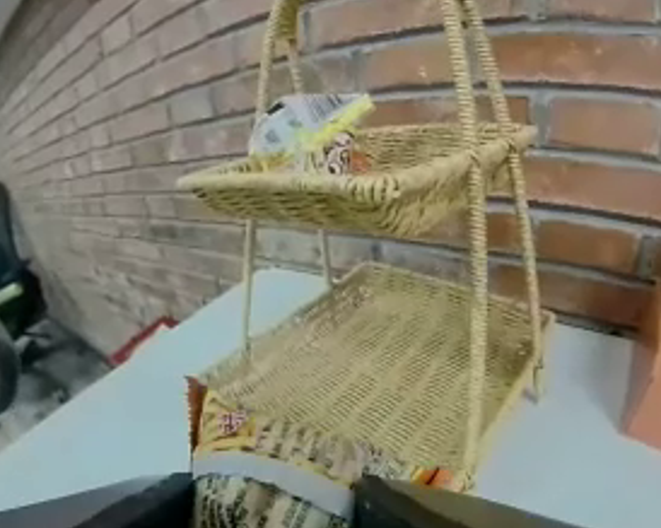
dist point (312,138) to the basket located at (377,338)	0.23 meters
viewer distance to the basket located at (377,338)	0.37 meters
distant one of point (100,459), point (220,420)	point (100,459)
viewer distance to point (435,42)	0.34 meters
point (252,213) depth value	0.20 meters
